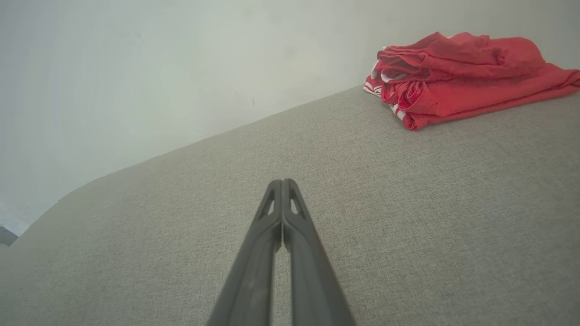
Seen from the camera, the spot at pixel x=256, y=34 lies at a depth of 52cm.
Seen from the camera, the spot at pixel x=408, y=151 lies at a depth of 24cm.
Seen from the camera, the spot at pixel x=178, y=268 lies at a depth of 22cm.
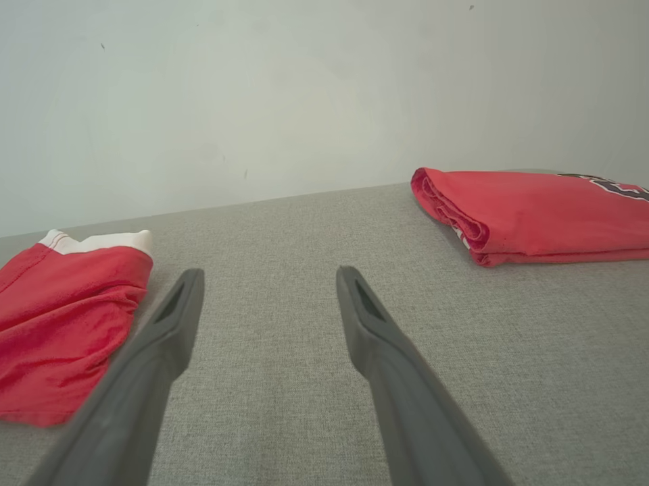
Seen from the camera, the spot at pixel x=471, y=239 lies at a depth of 28cm.
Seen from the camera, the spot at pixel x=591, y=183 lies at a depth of 34cm.
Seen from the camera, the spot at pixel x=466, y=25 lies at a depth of 54cm.
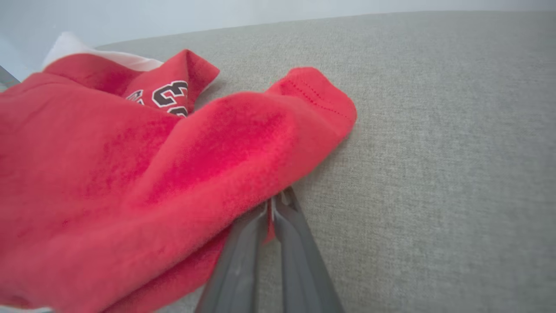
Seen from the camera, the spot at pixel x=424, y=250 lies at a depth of 9cm.
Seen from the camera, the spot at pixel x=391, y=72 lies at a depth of 16cm.
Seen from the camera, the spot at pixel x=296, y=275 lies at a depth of 6cm.
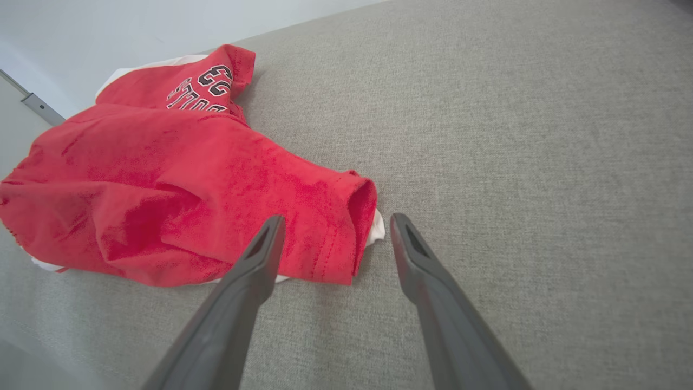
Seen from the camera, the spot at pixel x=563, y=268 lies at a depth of 11cm.
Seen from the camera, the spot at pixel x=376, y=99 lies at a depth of 19cm.
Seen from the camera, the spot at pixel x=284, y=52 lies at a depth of 29cm.
